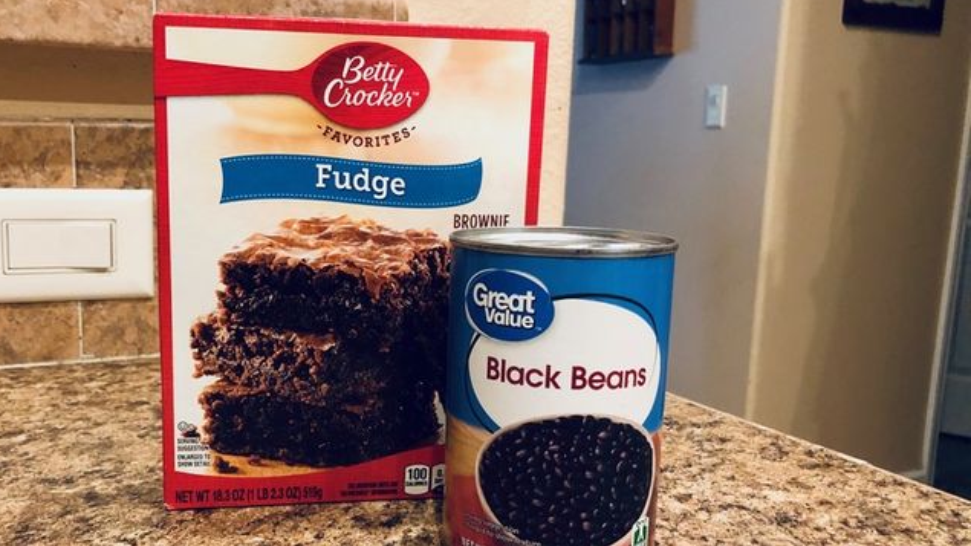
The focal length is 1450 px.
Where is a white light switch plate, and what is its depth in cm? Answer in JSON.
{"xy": [54, 243], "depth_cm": 76.4}
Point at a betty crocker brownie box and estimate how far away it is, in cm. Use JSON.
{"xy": [324, 243], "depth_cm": 55.2}
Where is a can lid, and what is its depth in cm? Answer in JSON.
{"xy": [566, 242], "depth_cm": 53.5}
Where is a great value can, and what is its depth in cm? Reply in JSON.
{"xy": [554, 406], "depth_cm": 48.5}
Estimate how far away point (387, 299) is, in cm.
55.6
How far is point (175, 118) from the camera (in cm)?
53.3
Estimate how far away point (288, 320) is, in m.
0.553
